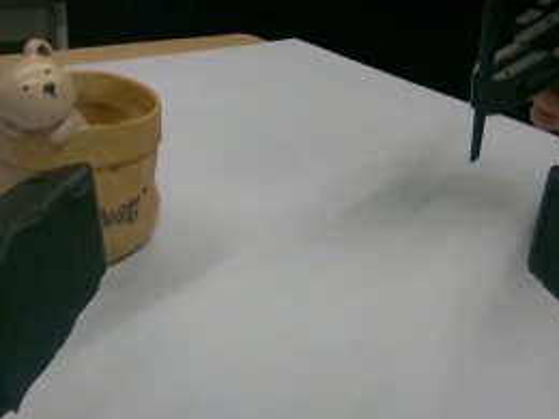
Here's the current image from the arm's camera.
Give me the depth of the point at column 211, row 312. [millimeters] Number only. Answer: 221
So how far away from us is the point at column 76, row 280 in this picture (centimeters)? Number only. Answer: 8
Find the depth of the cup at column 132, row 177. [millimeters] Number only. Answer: 213
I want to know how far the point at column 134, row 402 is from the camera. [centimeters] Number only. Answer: 18
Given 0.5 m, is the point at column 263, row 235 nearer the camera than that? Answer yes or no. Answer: Yes
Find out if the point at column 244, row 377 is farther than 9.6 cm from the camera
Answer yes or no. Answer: Yes
